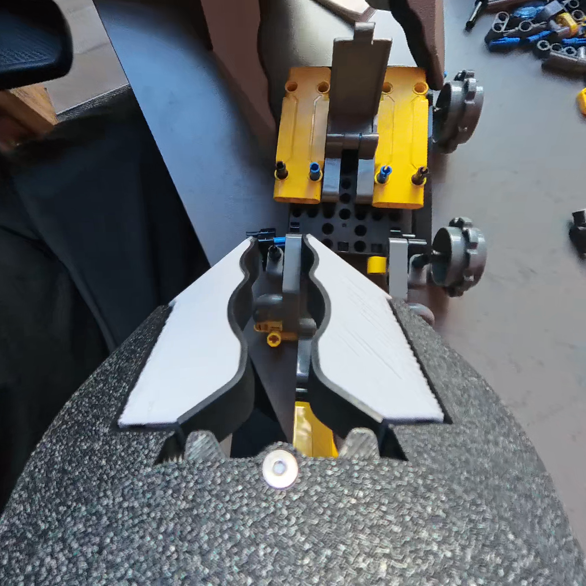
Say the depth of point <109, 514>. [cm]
4.7

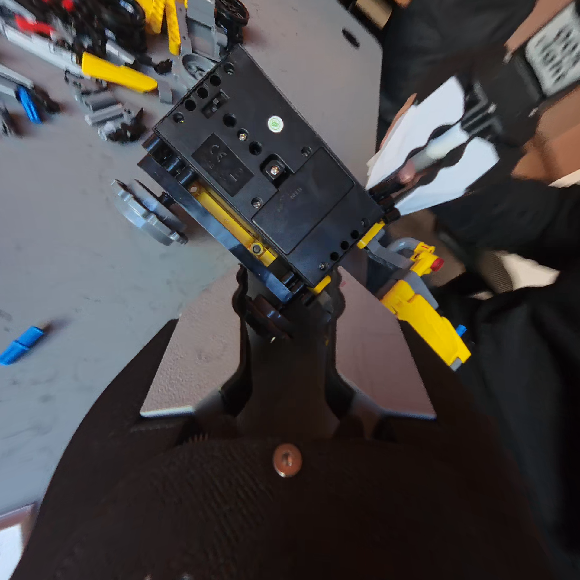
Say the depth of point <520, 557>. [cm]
4.1

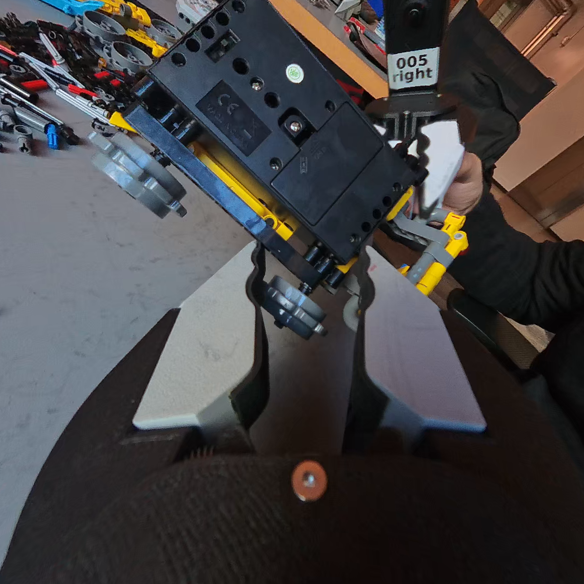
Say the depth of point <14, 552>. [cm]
5.2

